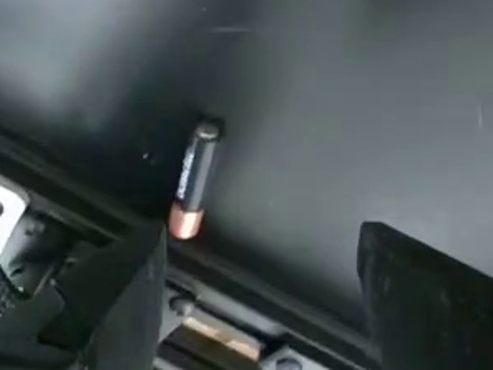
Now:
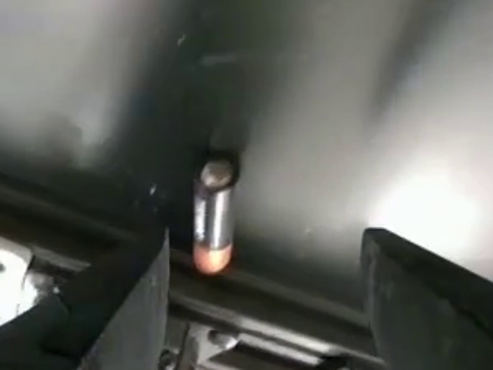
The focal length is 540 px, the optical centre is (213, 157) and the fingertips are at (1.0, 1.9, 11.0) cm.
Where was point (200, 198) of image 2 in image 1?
[190, 151]
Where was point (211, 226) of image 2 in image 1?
[193, 184]
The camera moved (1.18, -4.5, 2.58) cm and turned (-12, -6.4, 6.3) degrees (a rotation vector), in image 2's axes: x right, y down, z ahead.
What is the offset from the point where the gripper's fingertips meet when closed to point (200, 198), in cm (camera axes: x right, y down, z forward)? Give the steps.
Match in image 1: (190, 151)
Lens distortion: small
With the camera's turn undone = (190, 151) rotated by (12, 6.4, -6.3) degrees = (244, 35)
Shift in y = 35 - 198 = -163 px
Pixels from centre = 35 - 157 = -122 px
Depth = (focal length * move down - pixels from centre * move ahead) / shift = (540 * (-4.5) - (-122) * 2.58) / (-163) = (-2430 - (-314.76)) / (-163) = -2115.24 / (-163) = 13.0 cm
Right of the camera = (x - centre x) * depth / focal length = (200 - 213) * 13.0 / 540 = -0.3 cm
Down from the camera = (y - centre y) * depth / focal length = (198 - 157) * 13.0 / 540 = 1.0 cm
From the fingertips = (right, down, depth) - fingertips = (-0.3, 1.0, 13.0) - (1.0, 1.9, 11.0) = (-1.3, -0.9, 2.0) cm
Would the fingertips close on that exact spot? no
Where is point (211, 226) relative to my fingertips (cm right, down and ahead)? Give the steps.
Match in image 1: (193, 184)
Lens distortion: small
With the camera's turn undone = (193, 184) rotated by (12, 6.4, -6.3) degrees = (250, 69)
Shift in y = 69 - 226 = -157 px
Pixels from centre = 69 - 157 = -88 px
Depth = (focal length * move down - pixels from centre * move ahead) / shift = (540 * (-4.5) - (-88) * 2.58) / (-157) = (-2430 - (-227.04)) / (-157) = -2202.96 / (-157) = 14.0 cm
Right of the camera = (x - centre x) * depth / focal length = (211 - 213) * 14.0 / 540 = -0.1 cm
Down from the camera = (y - centre y) * depth / focal length = (226 - 157) * 14.0 / 540 = 1.8 cm
From the fingertips = (right, down, depth) - fingertips = (-0.1, 1.8, 14.0) - (1.0, 1.9, 11.0) = (-1.1, -0.1, 3.0) cm
Would the fingertips close on that exact spot? no
